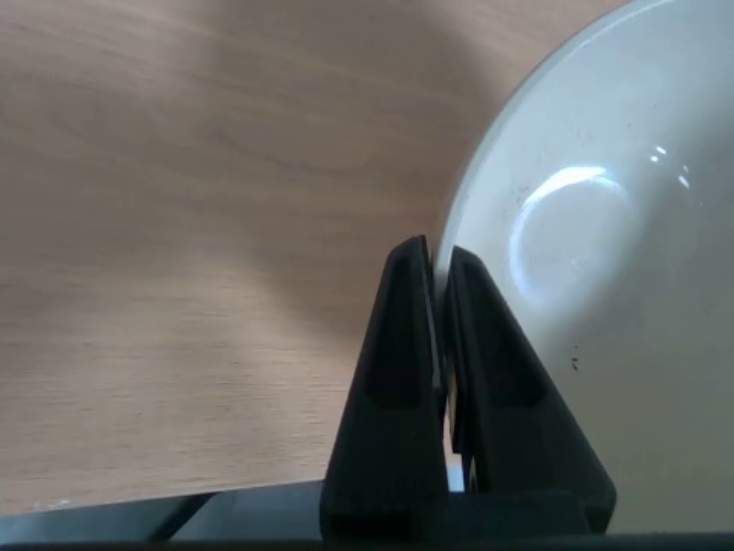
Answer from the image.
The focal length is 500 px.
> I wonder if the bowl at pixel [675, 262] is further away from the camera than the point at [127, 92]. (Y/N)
Y
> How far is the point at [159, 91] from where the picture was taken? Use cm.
It's about 16.4cm away.
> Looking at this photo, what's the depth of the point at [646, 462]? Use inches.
Maybe 6.7in.
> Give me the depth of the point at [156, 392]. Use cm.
Roughly 14.3cm from the viewpoint.
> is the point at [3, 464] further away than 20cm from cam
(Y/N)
N
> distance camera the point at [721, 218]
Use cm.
Its depth is about 17.8cm.
